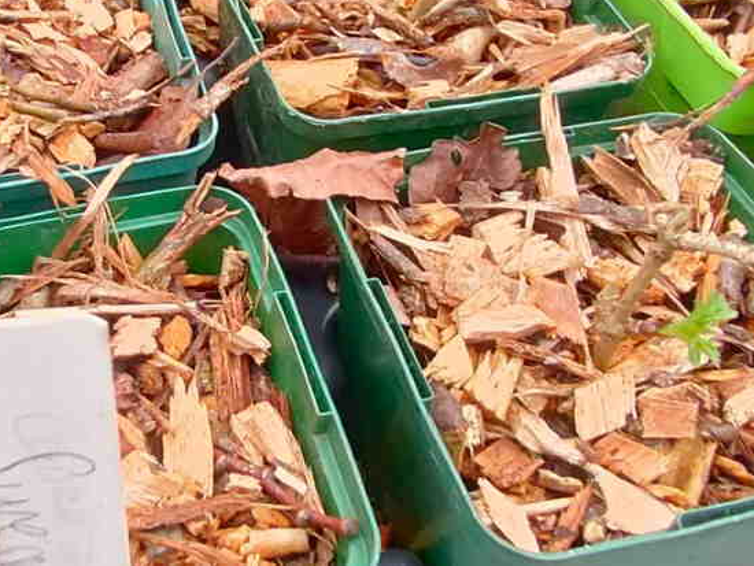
(1) From the camera, how far is the green plastic pot near (398, 128)?
Solution: I'd estimate 28.4 cm.
